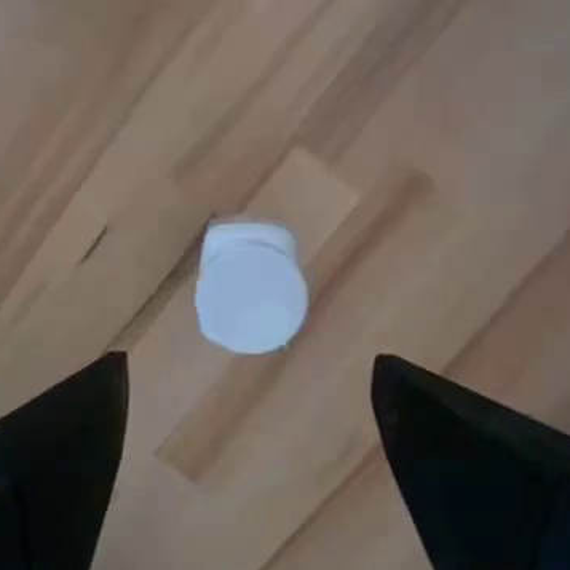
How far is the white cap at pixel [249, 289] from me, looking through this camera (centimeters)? 18 centimeters
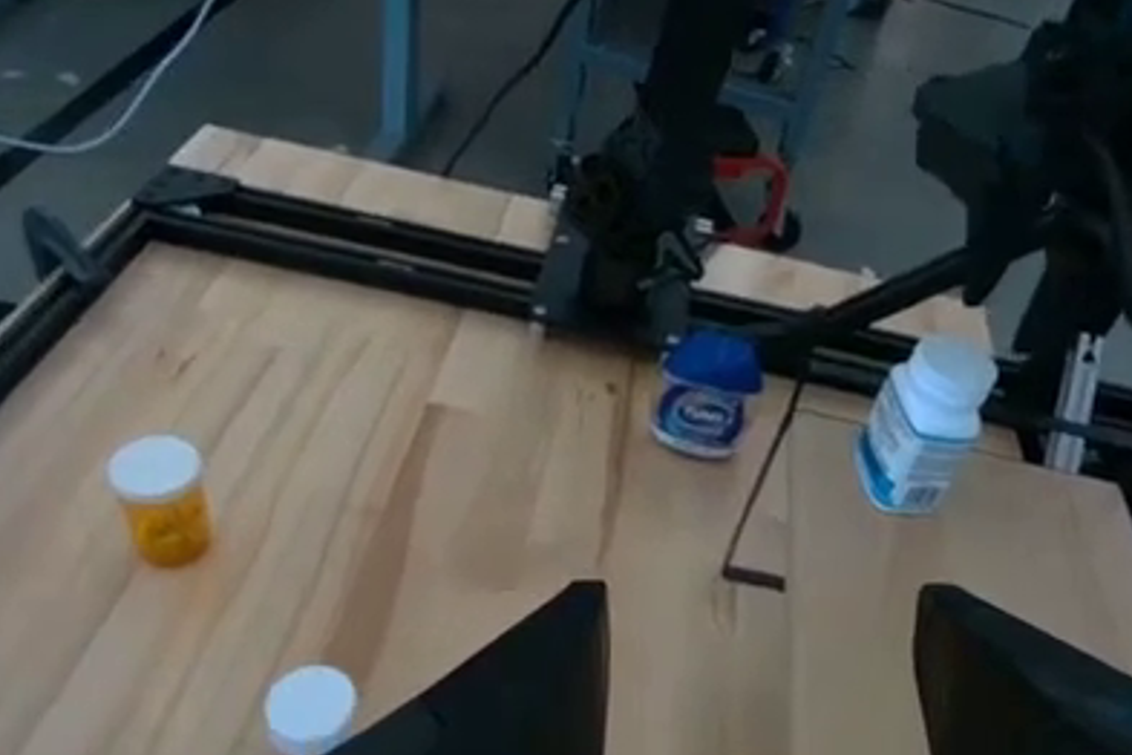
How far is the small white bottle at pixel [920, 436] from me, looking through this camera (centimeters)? 45 centimeters
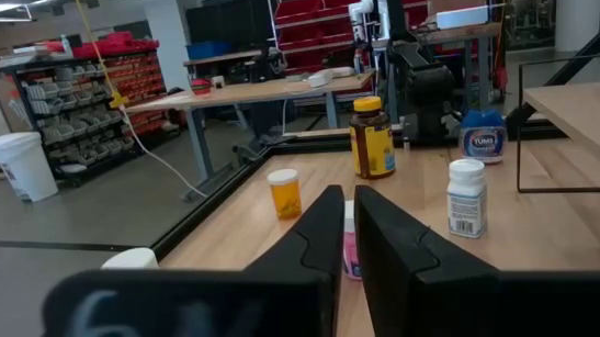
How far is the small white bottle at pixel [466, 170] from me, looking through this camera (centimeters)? 41 centimeters
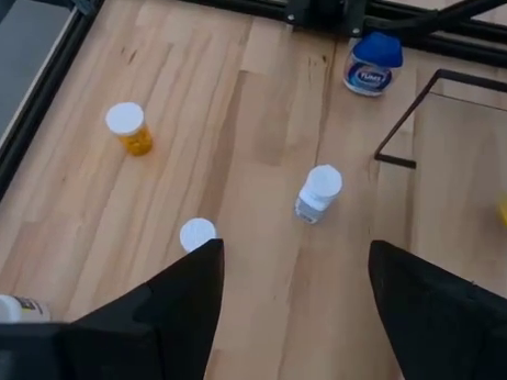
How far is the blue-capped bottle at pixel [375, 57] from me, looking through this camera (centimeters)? 48 centimeters
